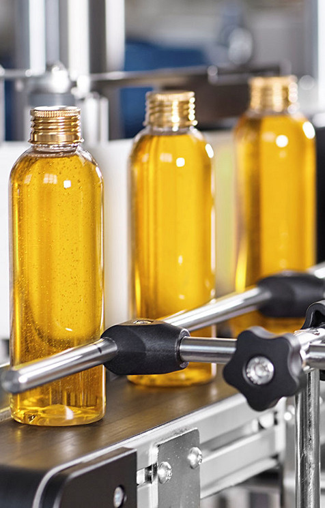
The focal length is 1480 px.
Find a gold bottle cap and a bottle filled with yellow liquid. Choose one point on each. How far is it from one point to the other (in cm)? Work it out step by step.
Gold bottle cap: at (55, 125), depth ≈ 74.7 cm
Bottle filled with yellow liquid: at (56, 267), depth ≈ 74.9 cm
Offset across the image ≈ 7.2 cm
Depth offset = 74.9 - 74.7 = 0.2 cm
Distance = √(offset across the image² + depth offset²) = √(7.2² + 0.2²) = 7.2 cm
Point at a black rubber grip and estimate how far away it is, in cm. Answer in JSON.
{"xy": [146, 347], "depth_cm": 73.9}
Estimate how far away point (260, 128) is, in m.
0.97
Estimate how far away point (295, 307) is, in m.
0.92
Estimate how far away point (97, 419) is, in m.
0.76
